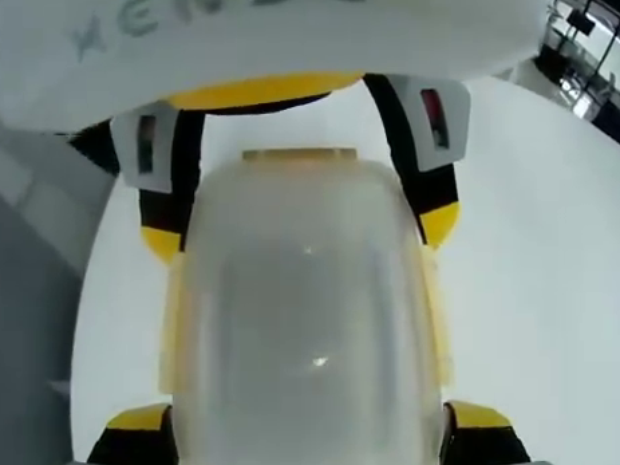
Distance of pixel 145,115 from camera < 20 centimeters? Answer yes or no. Yes
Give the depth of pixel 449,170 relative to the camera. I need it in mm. 101 millimeters
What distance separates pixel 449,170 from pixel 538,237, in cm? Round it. 21 centimeters
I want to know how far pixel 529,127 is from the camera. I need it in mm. 318 millimeters
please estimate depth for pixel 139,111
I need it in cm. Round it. 8 centimeters
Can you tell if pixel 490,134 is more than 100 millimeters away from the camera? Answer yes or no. Yes
